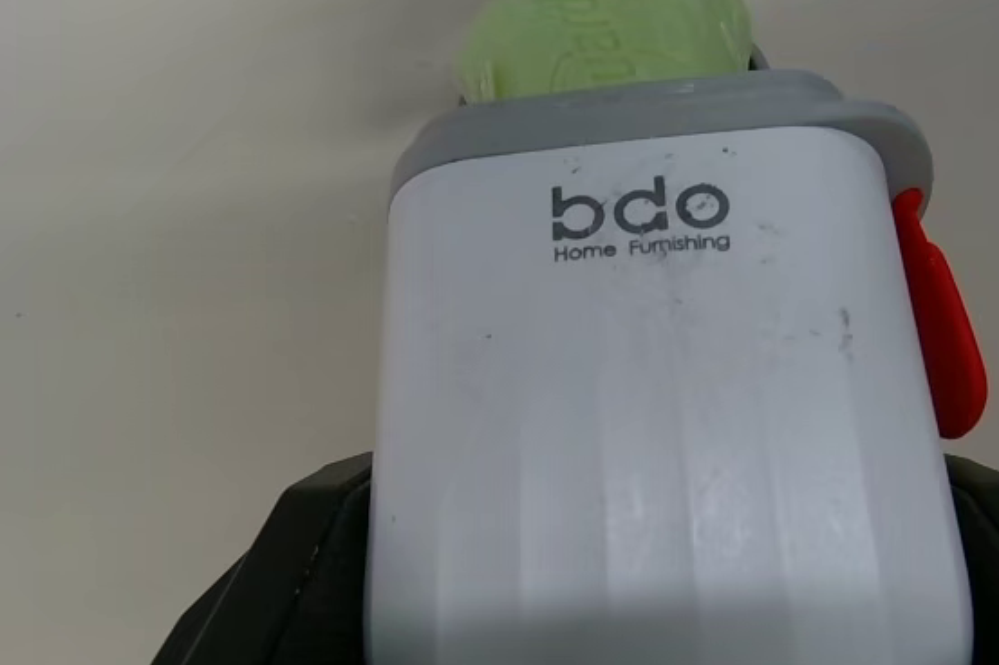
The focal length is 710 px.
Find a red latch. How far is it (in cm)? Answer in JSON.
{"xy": [958, 376], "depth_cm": 8.8}
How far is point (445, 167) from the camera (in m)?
0.08
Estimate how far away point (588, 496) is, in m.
0.07
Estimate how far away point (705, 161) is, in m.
0.08
